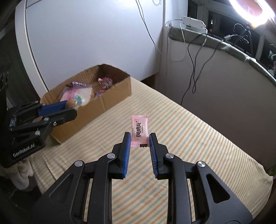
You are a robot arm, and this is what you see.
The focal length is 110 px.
- Would the pink candy packet at (139, 131) make it through a 0.03 m-wide passage?
- Yes
- How far is the striped bed at (189, 138) from where the picture was taken? A rough figure will do. Tell me briefly.
- Looks like 0.21 m.
